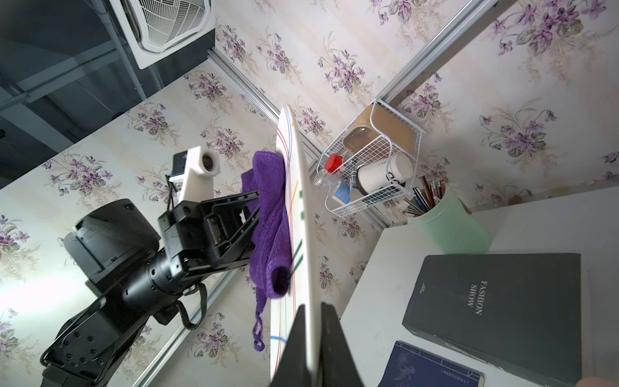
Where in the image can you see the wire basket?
[371, 147]

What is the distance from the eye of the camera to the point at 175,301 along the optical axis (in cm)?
25.7

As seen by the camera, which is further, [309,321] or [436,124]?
[436,124]

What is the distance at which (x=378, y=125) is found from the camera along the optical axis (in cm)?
50.4

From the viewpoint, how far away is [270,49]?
2.242ft

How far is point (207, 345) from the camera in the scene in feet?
2.067

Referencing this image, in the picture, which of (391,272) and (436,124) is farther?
(391,272)

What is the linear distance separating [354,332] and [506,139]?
609mm

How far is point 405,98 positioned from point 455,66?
0.121m

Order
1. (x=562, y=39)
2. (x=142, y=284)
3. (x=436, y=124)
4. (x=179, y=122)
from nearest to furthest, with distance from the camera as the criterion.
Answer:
(x=142, y=284), (x=562, y=39), (x=436, y=124), (x=179, y=122)

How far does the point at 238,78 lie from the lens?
82.4 cm

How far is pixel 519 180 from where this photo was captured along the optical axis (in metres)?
0.513

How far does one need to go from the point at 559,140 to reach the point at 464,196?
239mm

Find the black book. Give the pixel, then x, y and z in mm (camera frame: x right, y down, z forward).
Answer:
[495, 301], at (312, 172, 368)

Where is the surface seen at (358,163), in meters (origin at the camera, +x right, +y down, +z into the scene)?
(0.135, -0.077, 0.620)

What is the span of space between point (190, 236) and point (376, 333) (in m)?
0.566

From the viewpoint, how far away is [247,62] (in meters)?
0.775

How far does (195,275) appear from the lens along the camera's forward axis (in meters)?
0.204

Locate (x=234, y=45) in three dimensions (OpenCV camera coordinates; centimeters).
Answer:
(-26.9, -47.5, 75.1)
